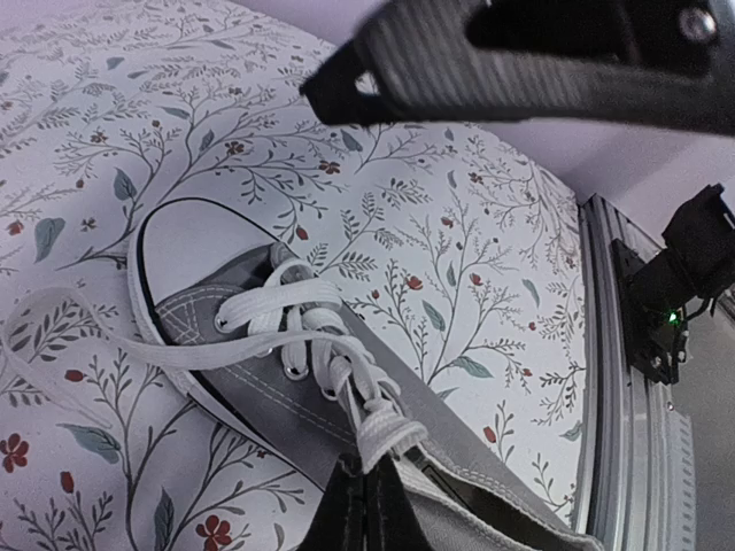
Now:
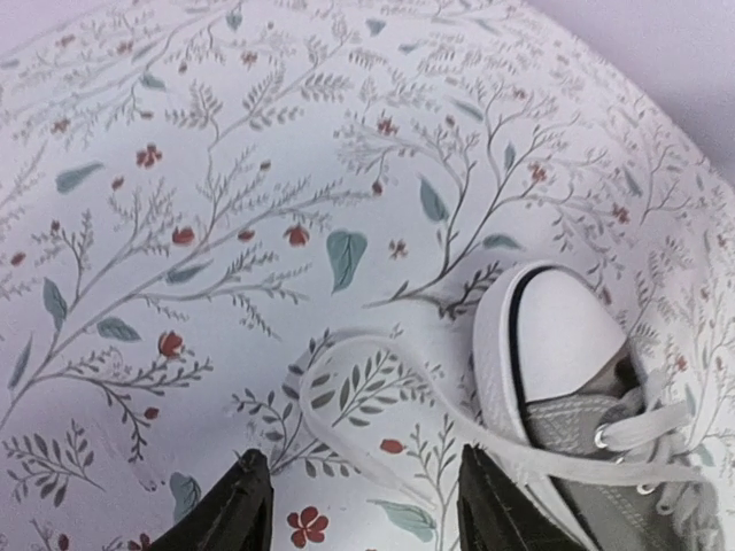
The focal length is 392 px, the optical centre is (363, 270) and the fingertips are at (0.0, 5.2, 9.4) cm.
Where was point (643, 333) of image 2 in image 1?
[353, 260]
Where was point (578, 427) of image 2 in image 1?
[195, 316]
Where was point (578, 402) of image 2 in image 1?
[191, 293]
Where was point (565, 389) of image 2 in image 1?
[182, 286]
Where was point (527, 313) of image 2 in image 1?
[150, 232]
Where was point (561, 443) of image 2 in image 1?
[184, 335]
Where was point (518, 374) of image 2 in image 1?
[146, 285]
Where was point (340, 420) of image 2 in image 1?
[34, 358]
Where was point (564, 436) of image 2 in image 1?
[186, 328]
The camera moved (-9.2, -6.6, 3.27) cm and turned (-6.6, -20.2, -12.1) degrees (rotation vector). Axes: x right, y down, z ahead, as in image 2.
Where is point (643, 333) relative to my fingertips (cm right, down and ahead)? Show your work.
In image 1: (353, 260)
Lens distortion: too large to triangulate
Depth: about 20.0 cm
Right of the camera: about 17.5 cm
Down from the camera: about 4.0 cm
Offset = (right, down, depth) - fingertips = (17.5, 4.0, 20.0) - (0.0, 5.2, 9.4) = (17.5, -1.2, 10.6) cm
Would closing now pinch that exact spot? no
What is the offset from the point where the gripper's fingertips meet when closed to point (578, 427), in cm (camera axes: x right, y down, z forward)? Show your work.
In image 1: (195, 316)
Lens distortion: too large to triangulate
Depth: about 12.3 cm
Right of the camera: about 8.0 cm
Down from the camera: about 5.9 cm
Offset = (right, down, depth) - fingertips = (8.0, 5.9, 12.3) - (0.0, 5.2, 9.4) = (8.0, 0.7, 2.9) cm
Would closing now pinch that exact spot? no
